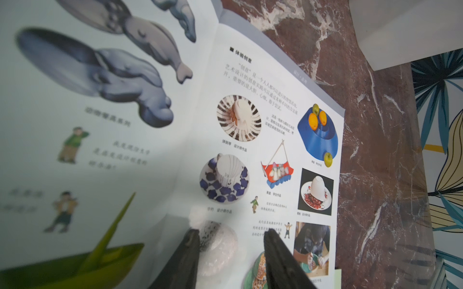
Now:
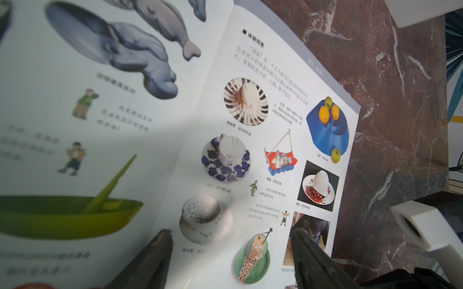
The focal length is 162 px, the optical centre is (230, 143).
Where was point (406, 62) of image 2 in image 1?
[383, 100]
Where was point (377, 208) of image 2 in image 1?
[370, 248]
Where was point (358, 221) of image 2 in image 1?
[353, 266]
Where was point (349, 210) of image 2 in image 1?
[343, 256]
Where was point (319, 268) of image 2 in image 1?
on the gripper
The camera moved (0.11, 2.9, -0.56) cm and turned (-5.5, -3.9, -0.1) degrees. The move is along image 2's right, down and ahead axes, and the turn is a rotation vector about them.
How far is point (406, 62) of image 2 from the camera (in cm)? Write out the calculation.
Match in image 1: (383, 100)
Lens distortion: small, but non-square pixels can throw off triangulation
Depth by eye ≈ 28.0 cm
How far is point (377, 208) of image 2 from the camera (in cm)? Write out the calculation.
Match in image 1: (370, 248)
Lens distortion: small, but non-square pixels can throw off triangulation
Depth by eye ≈ 22.8 cm
